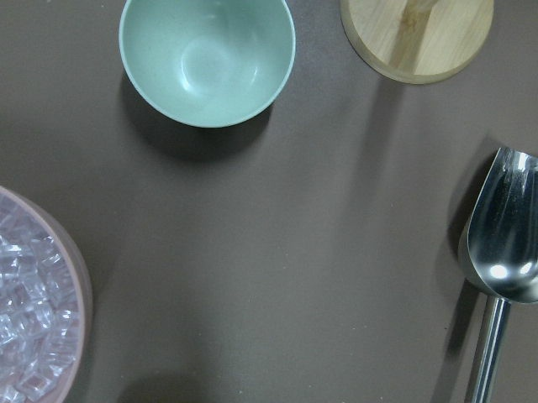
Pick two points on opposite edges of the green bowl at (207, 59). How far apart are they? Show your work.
Physical size: about 12.9 cm
Opposite edges: (123, 63), (292, 63)
Size in pixels = 292 - 123 = 169 px
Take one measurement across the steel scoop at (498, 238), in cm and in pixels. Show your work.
Physical size: about 18.6 cm
Opposite edges: (498, 150), (498, 360)
Size in pixels = 360 - 150 = 210 px
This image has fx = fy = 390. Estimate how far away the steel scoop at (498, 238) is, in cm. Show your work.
Depth = focal length * physical size / size in pixels = 390 * 18.6 / 210 = 34.5 cm
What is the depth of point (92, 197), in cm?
34.3
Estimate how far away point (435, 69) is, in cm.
36.5
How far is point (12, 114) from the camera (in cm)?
33.7
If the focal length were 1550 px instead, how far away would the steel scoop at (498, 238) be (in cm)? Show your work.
Depth = focal length * physical size / size in pixels = 1550 * 18.6 / 210 = 137.3 cm
